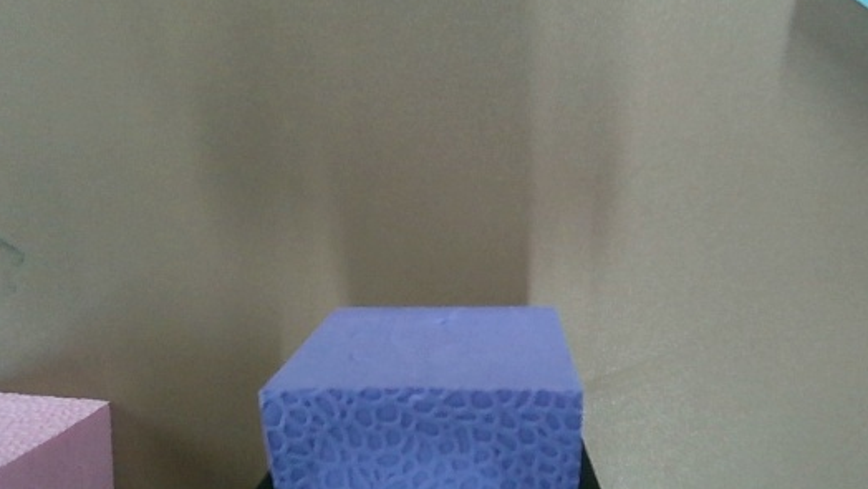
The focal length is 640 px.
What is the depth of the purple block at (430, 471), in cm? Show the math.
Physical size ≈ 6.1 cm
Opposite edges: (272, 471), (578, 471)
Apparent size = 578 − 272 = 306 px
Depth = focal length × physical size ÷ apparent size = 640 × 6.1 ÷ 306 = 12.8 cm
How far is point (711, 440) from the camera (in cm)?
23.3
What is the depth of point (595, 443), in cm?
23.7
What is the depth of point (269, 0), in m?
0.222
